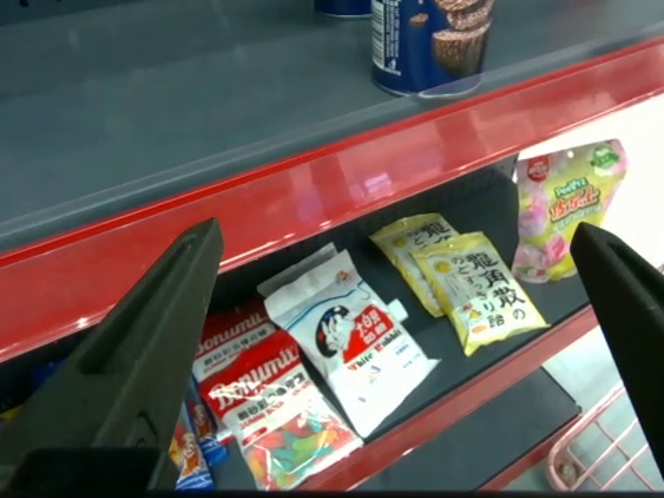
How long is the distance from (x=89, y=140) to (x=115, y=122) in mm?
19

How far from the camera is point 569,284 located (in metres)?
0.661

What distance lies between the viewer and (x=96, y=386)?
8.0 cm

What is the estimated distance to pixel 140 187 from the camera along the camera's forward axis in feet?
0.660

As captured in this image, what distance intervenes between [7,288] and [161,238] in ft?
0.192

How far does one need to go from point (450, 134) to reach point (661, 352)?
0.599 ft

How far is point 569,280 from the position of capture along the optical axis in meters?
0.667

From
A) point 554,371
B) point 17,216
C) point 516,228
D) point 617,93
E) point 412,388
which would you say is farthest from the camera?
point 554,371

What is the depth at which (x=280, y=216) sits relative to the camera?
224 millimetres

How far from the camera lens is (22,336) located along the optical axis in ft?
0.637

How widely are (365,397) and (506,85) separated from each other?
15.71 inches

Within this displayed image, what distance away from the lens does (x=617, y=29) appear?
304 millimetres

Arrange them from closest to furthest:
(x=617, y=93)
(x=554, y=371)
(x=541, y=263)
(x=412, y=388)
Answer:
(x=617, y=93)
(x=412, y=388)
(x=541, y=263)
(x=554, y=371)

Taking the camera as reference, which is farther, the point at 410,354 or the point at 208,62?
the point at 410,354

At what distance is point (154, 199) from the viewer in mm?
203

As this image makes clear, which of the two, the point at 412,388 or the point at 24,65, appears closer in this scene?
the point at 24,65

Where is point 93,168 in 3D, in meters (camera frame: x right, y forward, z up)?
(-0.111, 0.224, 0.038)

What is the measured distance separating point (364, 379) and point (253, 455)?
0.150 metres

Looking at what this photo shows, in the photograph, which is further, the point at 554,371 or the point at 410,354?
the point at 554,371

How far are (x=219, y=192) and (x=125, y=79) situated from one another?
0.147 meters

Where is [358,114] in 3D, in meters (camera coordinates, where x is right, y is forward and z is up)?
(0.015, 0.234, 0.069)

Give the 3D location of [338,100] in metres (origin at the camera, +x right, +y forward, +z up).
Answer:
(0.004, 0.255, 0.082)

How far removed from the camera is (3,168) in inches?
9.15
